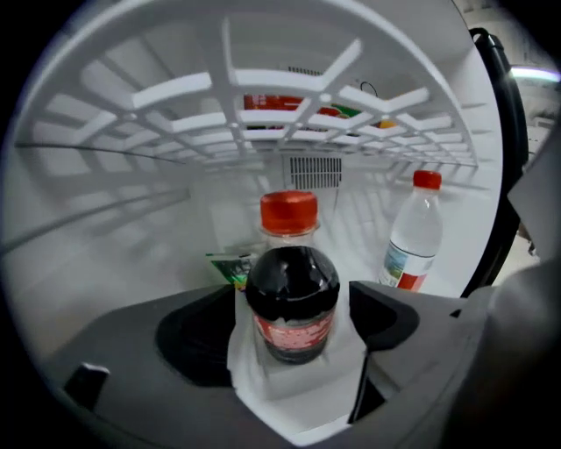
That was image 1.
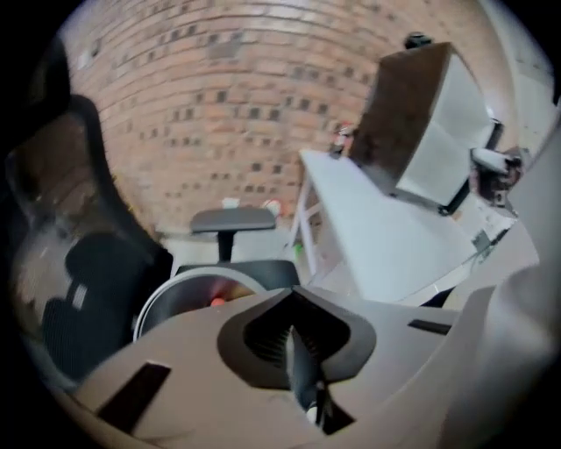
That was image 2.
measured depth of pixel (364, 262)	0.18 metres
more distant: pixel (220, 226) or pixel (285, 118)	pixel (285, 118)
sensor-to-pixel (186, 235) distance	0.84 metres
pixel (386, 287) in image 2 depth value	0.16 metres
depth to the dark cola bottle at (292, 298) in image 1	0.08 metres
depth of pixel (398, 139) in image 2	0.28 metres
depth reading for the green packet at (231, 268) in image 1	0.14 metres
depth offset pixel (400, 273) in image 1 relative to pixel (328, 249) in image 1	-0.11 metres
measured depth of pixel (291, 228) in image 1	0.09 metres
